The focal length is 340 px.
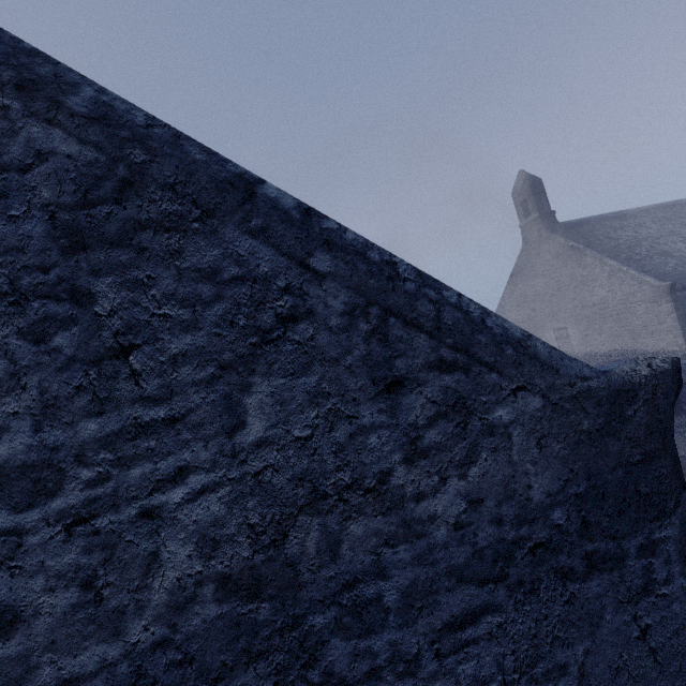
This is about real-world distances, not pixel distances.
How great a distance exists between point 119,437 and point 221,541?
1.85ft

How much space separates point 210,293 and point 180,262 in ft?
0.58

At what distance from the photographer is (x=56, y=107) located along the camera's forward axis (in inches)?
54.9

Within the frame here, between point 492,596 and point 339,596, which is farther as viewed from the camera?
point 492,596

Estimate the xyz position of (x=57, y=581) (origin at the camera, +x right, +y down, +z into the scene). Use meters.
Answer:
(-1.04, 0.87, 1.25)

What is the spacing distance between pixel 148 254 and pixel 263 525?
1.19 metres

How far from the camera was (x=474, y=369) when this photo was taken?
1593 mm

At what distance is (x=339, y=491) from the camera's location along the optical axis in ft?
4.73

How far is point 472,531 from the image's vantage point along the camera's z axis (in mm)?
1522

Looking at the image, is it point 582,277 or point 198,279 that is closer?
point 198,279

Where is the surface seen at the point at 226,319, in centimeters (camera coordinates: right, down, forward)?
(-48, -10, 143)

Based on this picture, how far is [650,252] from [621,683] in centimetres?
2581

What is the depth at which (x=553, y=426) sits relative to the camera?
1.64m

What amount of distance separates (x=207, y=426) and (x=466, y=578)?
51.0 inches

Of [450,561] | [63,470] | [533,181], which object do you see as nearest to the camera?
[63,470]

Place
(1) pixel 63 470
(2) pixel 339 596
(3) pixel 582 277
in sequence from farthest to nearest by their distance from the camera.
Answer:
(3) pixel 582 277 > (2) pixel 339 596 > (1) pixel 63 470

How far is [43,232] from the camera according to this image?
1342 mm

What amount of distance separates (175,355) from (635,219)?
3255 centimetres

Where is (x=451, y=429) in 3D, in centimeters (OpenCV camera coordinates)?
(49, 39, 155)

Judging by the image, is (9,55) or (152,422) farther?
(9,55)

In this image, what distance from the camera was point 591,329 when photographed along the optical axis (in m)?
21.0

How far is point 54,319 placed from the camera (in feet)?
4.33

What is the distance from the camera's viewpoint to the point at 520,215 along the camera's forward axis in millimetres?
24156
